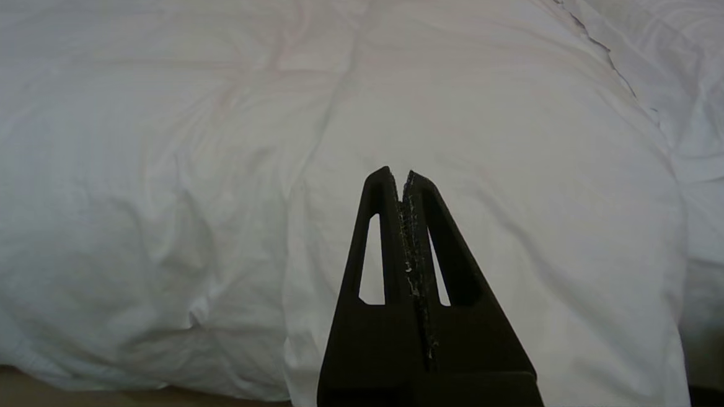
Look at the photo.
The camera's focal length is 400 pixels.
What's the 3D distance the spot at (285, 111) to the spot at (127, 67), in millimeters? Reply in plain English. The 3D distance between the spot at (285, 111) and the spot at (127, 67) comes to 314 mm.
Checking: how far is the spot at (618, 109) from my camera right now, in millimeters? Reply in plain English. In camera coordinates, the spot at (618, 109) has a depth of 407 mm.
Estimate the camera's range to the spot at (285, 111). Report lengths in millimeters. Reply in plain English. From where the picture was taken, the spot at (285, 111) is about 501 mm away.
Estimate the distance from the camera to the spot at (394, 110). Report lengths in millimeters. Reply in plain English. The spot at (394, 110) lies at roughly 441 mm from the camera.
